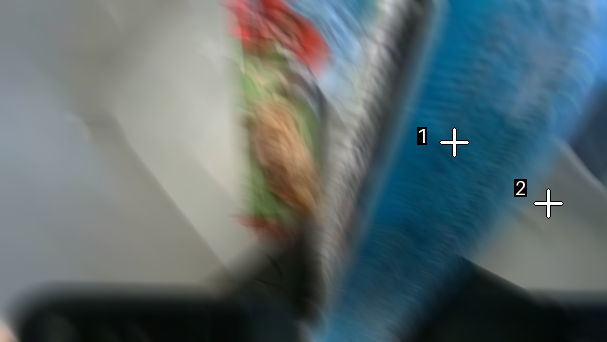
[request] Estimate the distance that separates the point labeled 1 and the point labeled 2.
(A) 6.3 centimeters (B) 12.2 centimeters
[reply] (B)
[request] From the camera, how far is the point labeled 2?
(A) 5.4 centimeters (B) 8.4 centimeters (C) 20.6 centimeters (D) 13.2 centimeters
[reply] (D)
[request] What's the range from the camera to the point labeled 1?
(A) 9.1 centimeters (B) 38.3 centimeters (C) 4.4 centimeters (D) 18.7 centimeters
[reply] (C)
